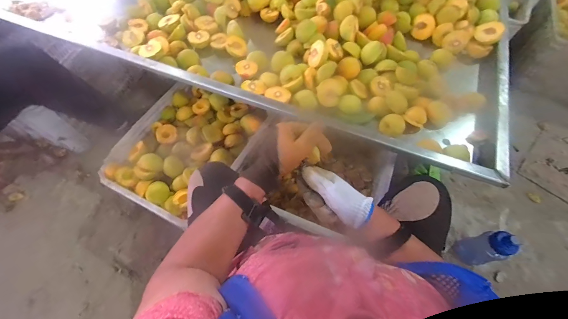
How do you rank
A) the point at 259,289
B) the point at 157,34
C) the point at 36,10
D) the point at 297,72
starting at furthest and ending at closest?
the point at 36,10 > the point at 157,34 > the point at 297,72 > the point at 259,289

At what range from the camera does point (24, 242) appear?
902 millimetres

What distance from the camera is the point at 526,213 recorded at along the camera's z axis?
2.954 feet

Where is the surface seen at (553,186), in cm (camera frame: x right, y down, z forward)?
(95.9, 9.6, 94.7)

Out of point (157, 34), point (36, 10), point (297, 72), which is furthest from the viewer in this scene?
point (36, 10)

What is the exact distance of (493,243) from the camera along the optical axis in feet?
2.387

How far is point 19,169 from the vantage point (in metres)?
1.030

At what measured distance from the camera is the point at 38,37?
35.33 inches

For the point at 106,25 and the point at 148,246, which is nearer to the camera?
the point at 106,25

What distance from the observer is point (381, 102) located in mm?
672

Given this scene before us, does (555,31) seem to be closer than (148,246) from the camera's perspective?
No

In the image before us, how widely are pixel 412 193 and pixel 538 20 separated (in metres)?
1.420

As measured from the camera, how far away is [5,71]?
0.916m

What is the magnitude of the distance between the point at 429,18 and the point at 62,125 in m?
1.295

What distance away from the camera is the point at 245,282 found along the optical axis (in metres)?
0.302

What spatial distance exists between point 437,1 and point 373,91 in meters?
0.437

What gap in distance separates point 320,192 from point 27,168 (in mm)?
1215

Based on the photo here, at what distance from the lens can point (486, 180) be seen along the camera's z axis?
526 millimetres

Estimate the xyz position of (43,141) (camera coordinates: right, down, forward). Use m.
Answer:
(-0.958, -0.072, 1.059)

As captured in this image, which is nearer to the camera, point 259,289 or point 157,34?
point 259,289

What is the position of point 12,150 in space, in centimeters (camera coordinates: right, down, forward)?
(-105.4, -3.5, 103.2)

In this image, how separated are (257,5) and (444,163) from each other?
73.8 cm

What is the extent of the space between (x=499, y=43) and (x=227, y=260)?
87.3 cm
